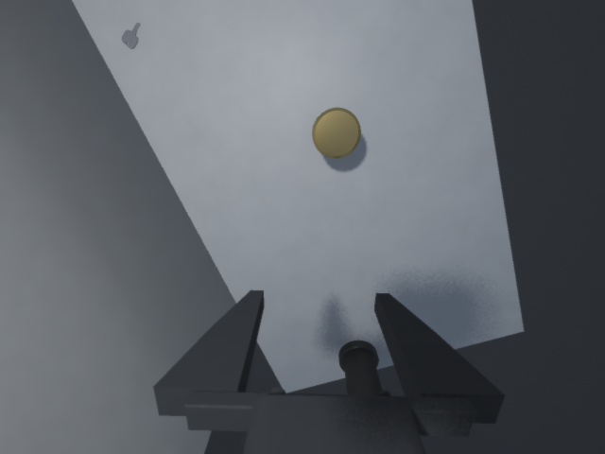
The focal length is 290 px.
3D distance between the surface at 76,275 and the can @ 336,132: 51 centimetres
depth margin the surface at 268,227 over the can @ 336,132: 18 centimetres
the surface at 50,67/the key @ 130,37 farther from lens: the surface at 50,67
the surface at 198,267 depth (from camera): 91 centimetres
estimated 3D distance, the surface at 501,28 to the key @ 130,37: 134 centimetres
